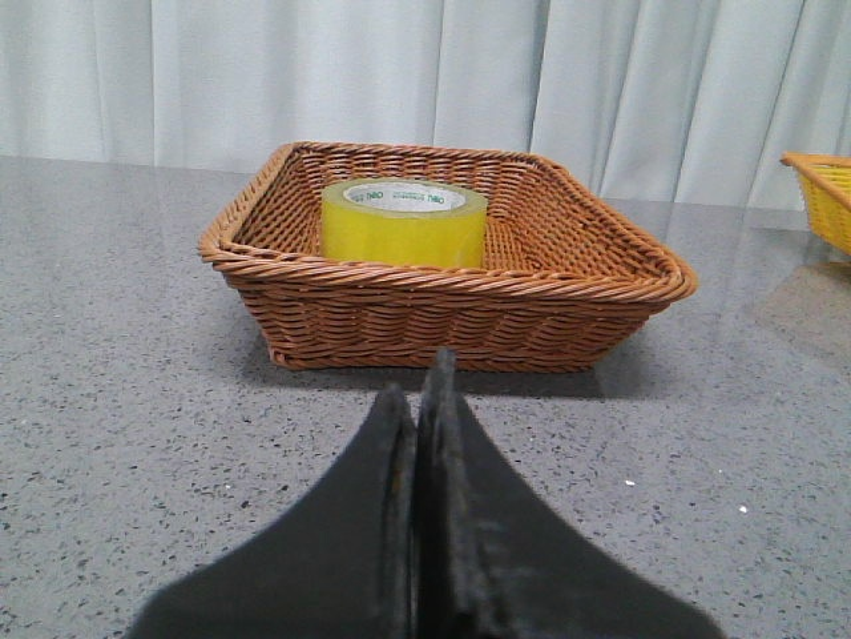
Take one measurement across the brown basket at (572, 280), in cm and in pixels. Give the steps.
Physical size ≈ 23.8 cm
Edge pixels: (201, 254), (681, 260)
Size in the image = √((681 − 201)² + (260 − 254)²) = 480 px
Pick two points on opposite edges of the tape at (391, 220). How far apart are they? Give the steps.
Physical size ≈ 10.3 cm
Edge pixels: (322, 217), (484, 226)
Size in the image = √((484 − 322)² + (226 − 217)²) = 162 px
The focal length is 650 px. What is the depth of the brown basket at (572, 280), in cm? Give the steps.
Depth = focal length × physical size ÷ size in the image = 650 × 23.8 ÷ 480 = 32.2 cm
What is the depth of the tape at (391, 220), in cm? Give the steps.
Depth = focal length × physical size ÷ size in the image = 650 × 10.3 ÷ 162 = 41.3 cm
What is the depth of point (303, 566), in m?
0.064
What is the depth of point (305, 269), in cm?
28.0
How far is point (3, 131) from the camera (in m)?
0.736
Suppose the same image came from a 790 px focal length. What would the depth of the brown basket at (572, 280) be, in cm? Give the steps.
Depth = focal length × physical size ÷ size in the image = 790 × 23.8 ÷ 480 = 39.2 cm
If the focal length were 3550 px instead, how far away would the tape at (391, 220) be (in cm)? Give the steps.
Depth = focal length × physical size ÷ size in the image = 3550 × 10.3 ÷ 162 = 225.7 cm
